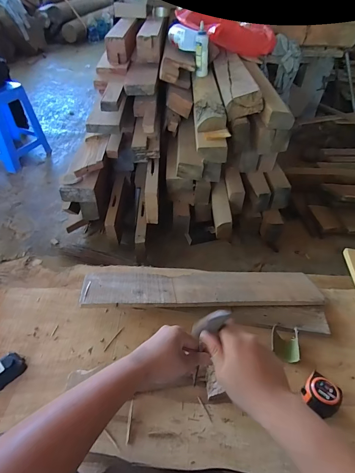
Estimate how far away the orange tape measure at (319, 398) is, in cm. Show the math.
Edges: (304, 384), (338, 409)
Actual span ≈ 8.2 cm
Apparent span = sqrt((338 - 304)^2 + (409 - 384)^2) = 42 px
Focal length ≈ 290 px
Depth = focal length * actual span / apparent span = 290 * 8.2 / 42 = 56.6 cm
